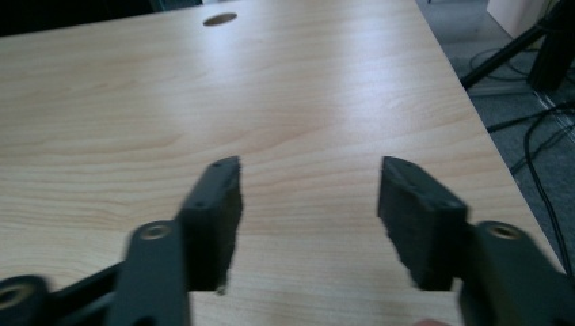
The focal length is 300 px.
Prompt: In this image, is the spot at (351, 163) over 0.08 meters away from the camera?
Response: Yep

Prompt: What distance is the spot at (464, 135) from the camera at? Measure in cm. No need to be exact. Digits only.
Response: 17

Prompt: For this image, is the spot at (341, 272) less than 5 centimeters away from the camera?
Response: Nope

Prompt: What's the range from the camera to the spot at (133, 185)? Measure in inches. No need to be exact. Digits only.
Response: 8

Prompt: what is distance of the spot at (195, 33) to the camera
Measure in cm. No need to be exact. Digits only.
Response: 39

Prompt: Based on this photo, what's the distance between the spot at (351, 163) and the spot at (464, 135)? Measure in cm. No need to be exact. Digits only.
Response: 7

